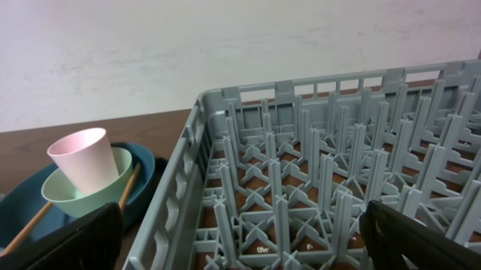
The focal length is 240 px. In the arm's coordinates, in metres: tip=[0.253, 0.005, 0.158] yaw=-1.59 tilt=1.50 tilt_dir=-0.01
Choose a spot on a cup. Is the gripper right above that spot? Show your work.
Cup: at (80, 154)
Where the gripper would land: below the picture
Gap right in the picture ≈ -0.217 m
Gap up in the picture ≈ 0.194 m
Picture right, in the arm's axes = (cos(yaw), sin(yaw)) = (cos(-1.59), sin(-1.59)) = (-0.019, -1.000)
Picture up, in the arm's axes = (-sin(yaw), cos(yaw)) = (1.000, -0.019)
Move = gap right × picture right + gap up × picture up = -0.217 × (-0.019, -1.000) + 0.194 × (1.000, -0.019) = (0.198, 0.213) m
Goal = tip + move = (0.253, 0.005) + (0.198, 0.213) = (0.451, 0.218) m
Distance to move = √(0.198² + 0.213²) = 0.291 m
Lined up (within 0.02 m)? 0.291 ≥ 0.02, so no
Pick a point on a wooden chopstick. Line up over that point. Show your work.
Wooden chopstick: at (32, 223)
Where the gripper would land: below the picture
Gap right in the picture ≈ -0.258 m
Gap up in the picture ≈ 0.126 m
Picture right, in the arm's axes = (cos(yaw), sin(yaw)) = (cos(-1.59), sin(-1.59)) = (-0.019, -1.000)
Picture up, in the arm's axes = (-sin(yaw), cos(yaw)) = (1.000, -0.019)
Move = gap right × picture right + gap up × picture up = -0.258 × (-0.019, -1.000) + 0.126 × (1.000, -0.019) = (0.131, 0.256) m
Goal = tip + move = (0.253, 0.005) + (0.131, 0.256) = (0.384, 0.261) m
Distance to move = √(0.131² + 0.256²) = 0.288 m
Lined up already (within 0.02 m)? 0.288 ≥ 0.02, so no
